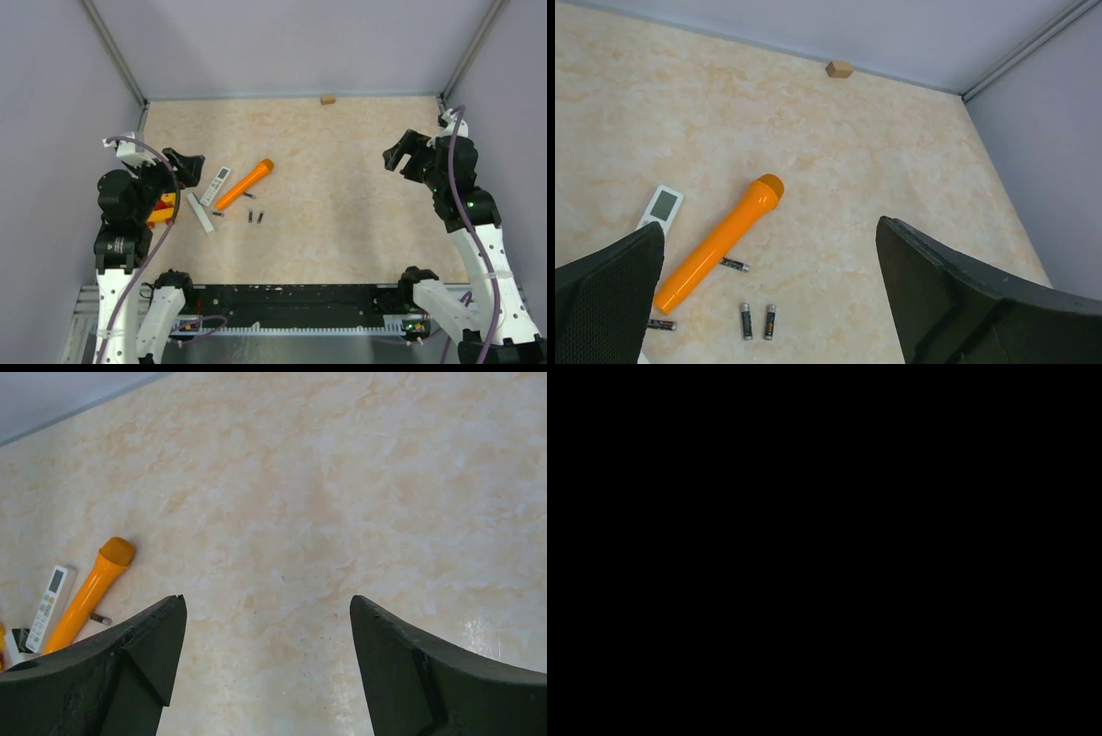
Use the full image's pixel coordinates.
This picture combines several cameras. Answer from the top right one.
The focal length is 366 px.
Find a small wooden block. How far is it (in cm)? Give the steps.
Location: (839, 68)
Endpoints: (825, 69), (852, 69)
Size in the image = 852 - 825 = 27 px
Real size ≈ 5.7 cm
Depth = focal length × real size / size in the image = 366 × 5.7 / 27 = 77.3 cm
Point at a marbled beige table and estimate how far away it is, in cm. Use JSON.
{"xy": [884, 147], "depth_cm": 72.8}
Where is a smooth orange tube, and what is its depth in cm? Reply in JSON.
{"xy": [717, 243], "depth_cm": 44.8}
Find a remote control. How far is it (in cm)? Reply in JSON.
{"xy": [662, 207], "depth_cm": 45.3}
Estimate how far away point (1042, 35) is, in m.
0.835
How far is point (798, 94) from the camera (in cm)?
69.3
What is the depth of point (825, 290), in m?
0.520
